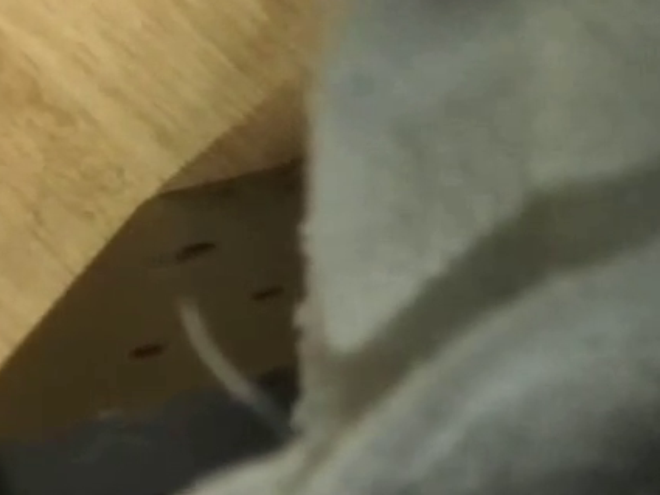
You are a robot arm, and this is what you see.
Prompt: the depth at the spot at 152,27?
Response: 23.8 centimeters

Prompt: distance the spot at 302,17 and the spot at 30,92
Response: 5.4 centimeters

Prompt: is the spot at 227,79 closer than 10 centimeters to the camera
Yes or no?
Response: no

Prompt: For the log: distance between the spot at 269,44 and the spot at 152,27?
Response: 2.2 centimeters

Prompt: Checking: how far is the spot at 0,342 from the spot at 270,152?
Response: 6.8 centimeters

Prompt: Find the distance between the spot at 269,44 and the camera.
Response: 23.8 centimeters

